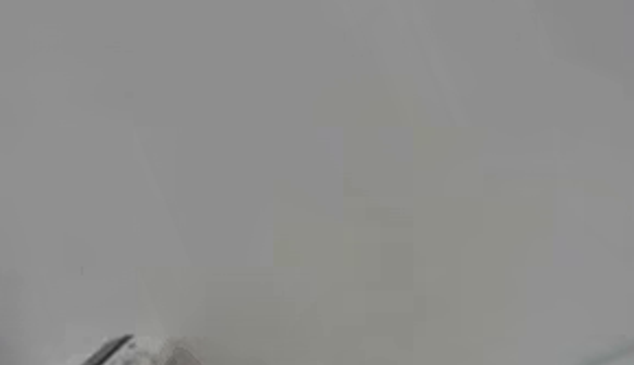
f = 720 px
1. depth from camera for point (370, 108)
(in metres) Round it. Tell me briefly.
Looking through the camera, point (370, 108) is about 0.71m away.
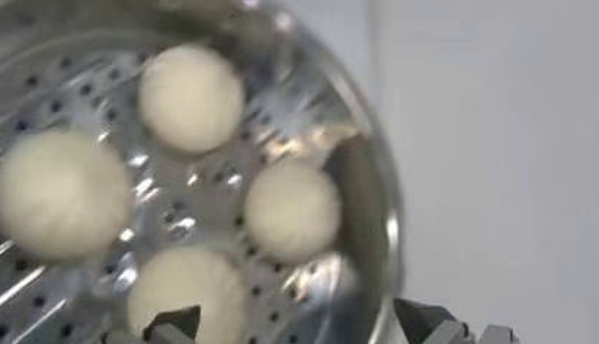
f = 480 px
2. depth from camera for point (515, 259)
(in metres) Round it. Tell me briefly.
Looking through the camera, point (515, 259) is about 0.49m away.
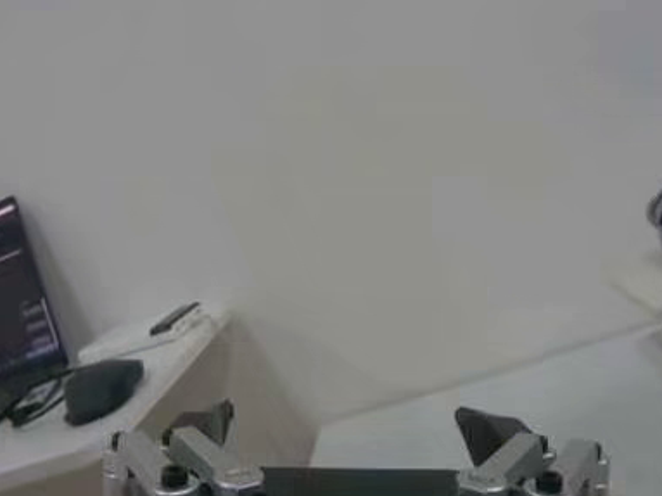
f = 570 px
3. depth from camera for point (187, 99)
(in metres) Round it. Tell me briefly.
Looking through the camera, point (187, 99) is about 0.74m away.
